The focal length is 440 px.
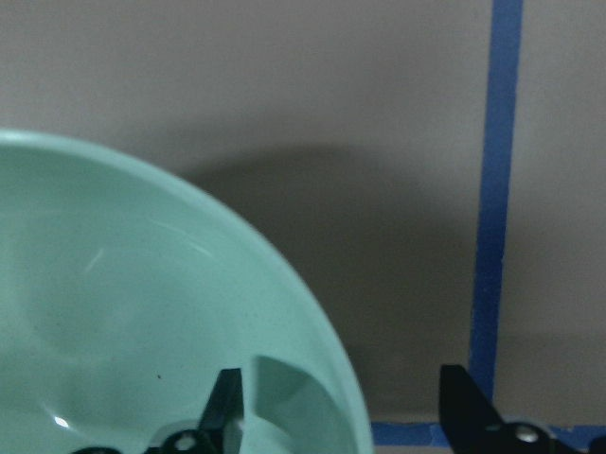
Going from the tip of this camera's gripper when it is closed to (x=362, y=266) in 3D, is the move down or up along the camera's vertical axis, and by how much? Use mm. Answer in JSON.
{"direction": "up", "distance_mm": 44}

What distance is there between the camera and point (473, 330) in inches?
6.38

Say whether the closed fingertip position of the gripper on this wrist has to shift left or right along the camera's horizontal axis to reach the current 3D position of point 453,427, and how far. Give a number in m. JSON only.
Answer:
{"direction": "right", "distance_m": 0.033}

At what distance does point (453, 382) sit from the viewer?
0.137 metres

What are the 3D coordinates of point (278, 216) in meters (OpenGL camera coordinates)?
(-0.010, 0.005, -0.159)

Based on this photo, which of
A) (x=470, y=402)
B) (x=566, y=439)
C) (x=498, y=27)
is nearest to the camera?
(x=470, y=402)

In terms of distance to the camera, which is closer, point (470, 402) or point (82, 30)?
point (470, 402)

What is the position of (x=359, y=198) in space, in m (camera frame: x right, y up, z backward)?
(0.019, 0.011, -0.156)

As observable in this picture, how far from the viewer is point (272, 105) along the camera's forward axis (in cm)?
15.3

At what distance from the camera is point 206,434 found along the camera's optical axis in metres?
0.112

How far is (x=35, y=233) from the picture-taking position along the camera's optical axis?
14.5cm

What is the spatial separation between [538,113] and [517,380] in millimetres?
98

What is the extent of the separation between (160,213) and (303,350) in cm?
6.7

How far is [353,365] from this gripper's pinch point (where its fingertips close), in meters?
0.010

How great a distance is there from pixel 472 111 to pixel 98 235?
13.5 cm

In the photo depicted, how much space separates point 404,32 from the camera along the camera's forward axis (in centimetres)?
14.8

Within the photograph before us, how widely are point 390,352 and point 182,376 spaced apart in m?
0.077

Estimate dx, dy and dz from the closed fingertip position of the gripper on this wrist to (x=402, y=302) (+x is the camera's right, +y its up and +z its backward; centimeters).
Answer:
(2.3, 3.0, -0.1)

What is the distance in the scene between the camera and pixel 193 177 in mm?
157

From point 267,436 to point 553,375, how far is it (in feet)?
0.354

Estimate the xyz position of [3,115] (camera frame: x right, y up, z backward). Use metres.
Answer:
(-0.108, 0.041, -0.157)

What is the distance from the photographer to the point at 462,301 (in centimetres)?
16.1

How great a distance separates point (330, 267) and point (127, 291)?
73 millimetres

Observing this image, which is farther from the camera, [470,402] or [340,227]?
[340,227]

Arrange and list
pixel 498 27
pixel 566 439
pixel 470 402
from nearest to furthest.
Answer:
1. pixel 470 402
2. pixel 498 27
3. pixel 566 439

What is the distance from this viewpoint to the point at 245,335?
0.154 meters
